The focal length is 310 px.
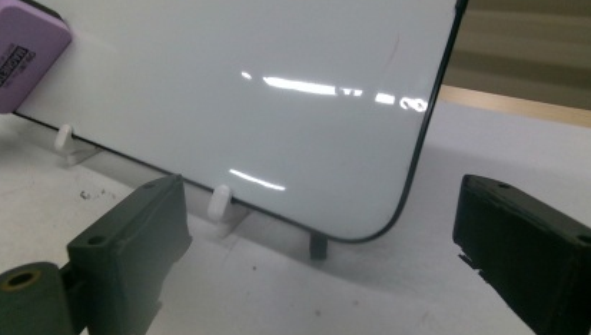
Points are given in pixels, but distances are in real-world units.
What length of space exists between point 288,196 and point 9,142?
0.989 feet

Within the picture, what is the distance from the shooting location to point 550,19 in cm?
117.0

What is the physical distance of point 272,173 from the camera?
0.190 meters

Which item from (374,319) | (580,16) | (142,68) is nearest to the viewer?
(374,319)

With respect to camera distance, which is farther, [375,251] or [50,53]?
[50,53]

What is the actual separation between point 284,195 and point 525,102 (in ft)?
1.286

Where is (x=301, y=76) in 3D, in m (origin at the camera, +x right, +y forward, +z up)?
(0.003, 0.188, 0.055)

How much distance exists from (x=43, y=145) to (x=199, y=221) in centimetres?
20.0

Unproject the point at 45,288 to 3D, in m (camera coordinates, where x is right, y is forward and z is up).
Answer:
(-0.044, 0.054, -0.021)

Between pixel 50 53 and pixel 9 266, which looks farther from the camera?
pixel 50 53

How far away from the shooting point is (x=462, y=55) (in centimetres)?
133.0

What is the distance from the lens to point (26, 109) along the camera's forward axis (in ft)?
0.935

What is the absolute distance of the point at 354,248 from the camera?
20.1 centimetres

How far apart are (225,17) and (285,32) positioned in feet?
0.158

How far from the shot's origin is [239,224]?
21.7 cm

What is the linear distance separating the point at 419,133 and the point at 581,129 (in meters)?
0.263

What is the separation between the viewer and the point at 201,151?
209 mm

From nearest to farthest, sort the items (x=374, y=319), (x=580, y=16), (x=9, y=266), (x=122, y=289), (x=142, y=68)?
(x=122, y=289)
(x=374, y=319)
(x=9, y=266)
(x=142, y=68)
(x=580, y=16)

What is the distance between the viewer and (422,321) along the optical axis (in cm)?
16.4

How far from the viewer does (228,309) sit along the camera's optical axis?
0.170 meters

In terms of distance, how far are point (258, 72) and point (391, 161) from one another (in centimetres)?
9.9

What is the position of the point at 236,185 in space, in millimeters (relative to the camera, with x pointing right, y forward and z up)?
(-37, 198, -11)
